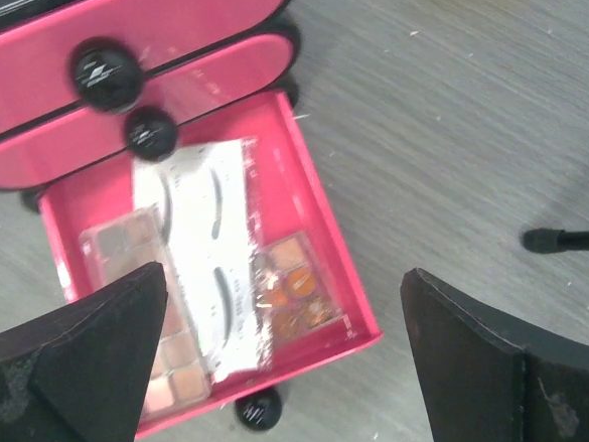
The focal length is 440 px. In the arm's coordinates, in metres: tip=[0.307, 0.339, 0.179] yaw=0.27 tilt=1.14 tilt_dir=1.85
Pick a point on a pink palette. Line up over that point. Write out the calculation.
Pink palette: pixel (87, 198)
Going straight down, the gripper lands at: (286, 309)
Offset right in the image ≈ -0.139 m
Offset up in the image ≈ 0.075 m
Image right, in the arm's axes = (cos(yaw), sin(yaw)) = (cos(0.27), sin(0.27)) = (0.964, 0.267)
Image up, in the arm's axes = (-sin(yaw), cos(yaw)) = (-0.267, 0.964)
Move = offset right · image right + offset up · image up = -0.139 · (0.964, 0.267) + 0.075 · (-0.267, 0.964) = (-0.154, 0.035) m
Target = tip + move = (0.307, 0.339) + (-0.154, 0.035) = (0.153, 0.374) m
Length of the move = √((-0.154)² + 0.035²) = 0.158 m
Already lined up (within 0.02 m)? 0.158 ≥ 0.02, so no
